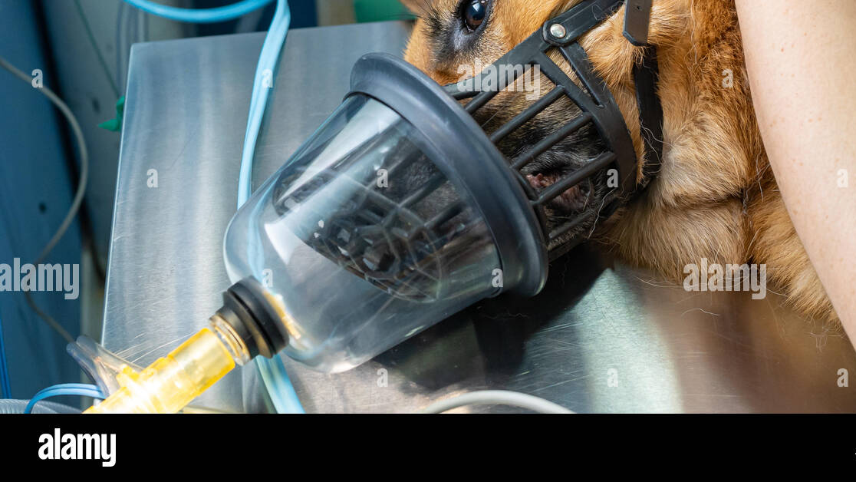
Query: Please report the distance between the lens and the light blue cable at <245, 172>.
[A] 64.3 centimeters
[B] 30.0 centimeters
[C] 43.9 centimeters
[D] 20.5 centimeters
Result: [A]
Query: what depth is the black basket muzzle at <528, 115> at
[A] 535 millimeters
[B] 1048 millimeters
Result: [A]
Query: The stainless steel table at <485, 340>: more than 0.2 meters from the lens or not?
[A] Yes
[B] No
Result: [A]
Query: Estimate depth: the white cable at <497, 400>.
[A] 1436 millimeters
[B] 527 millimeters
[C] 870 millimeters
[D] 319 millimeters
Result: [B]
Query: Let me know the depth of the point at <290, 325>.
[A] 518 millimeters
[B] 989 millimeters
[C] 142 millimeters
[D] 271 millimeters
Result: [A]
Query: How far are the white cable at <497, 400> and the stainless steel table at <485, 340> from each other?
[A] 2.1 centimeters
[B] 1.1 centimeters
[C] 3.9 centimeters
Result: [C]
